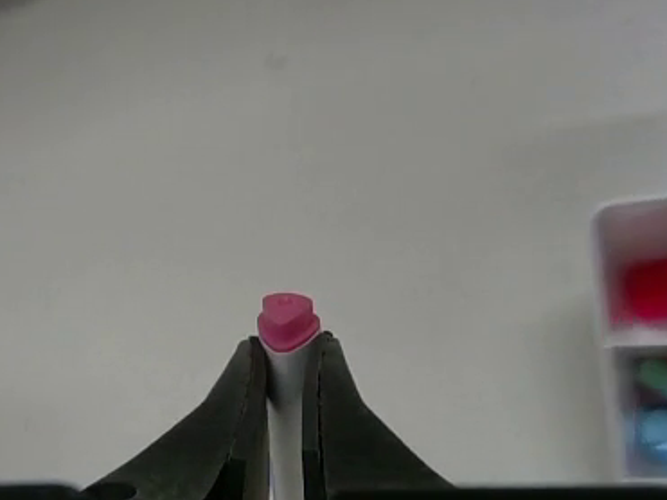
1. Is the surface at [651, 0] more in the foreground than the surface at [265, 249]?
Yes
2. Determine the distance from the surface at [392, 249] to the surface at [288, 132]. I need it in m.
0.113
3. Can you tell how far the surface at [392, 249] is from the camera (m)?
0.425
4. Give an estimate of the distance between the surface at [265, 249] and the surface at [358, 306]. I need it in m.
0.079
